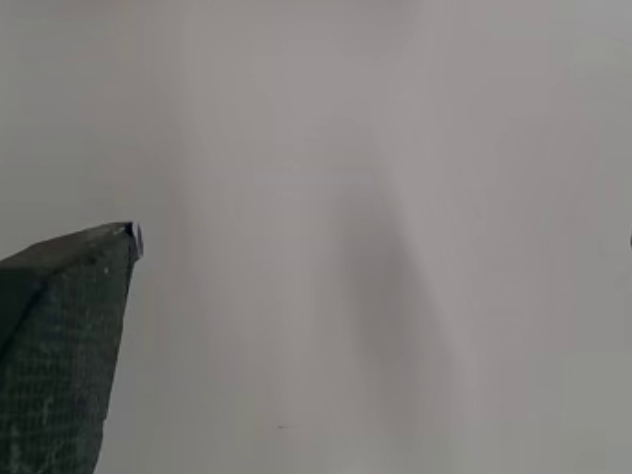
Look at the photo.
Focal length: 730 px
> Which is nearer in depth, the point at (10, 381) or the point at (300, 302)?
The point at (10, 381).
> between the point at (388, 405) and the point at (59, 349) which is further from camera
The point at (388, 405).
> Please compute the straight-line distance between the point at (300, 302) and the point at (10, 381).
11.3 cm.
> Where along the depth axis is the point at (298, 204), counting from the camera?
19.6 cm.
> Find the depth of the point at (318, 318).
17.3 cm.
